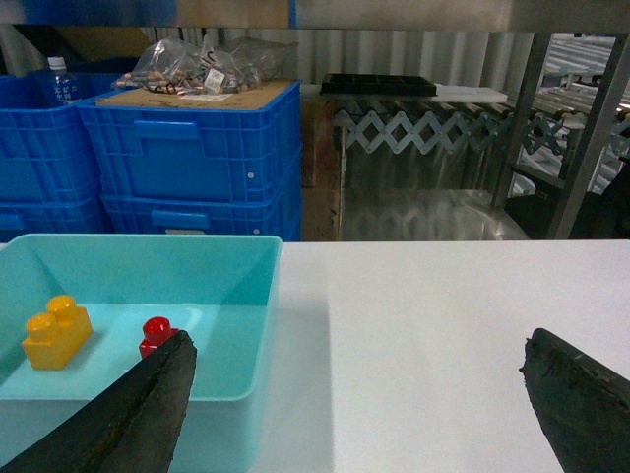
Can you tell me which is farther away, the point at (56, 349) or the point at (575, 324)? point at (575, 324)
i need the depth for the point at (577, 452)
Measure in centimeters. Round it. 8
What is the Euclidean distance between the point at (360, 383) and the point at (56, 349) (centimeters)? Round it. 31
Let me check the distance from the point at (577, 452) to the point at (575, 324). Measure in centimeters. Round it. 51
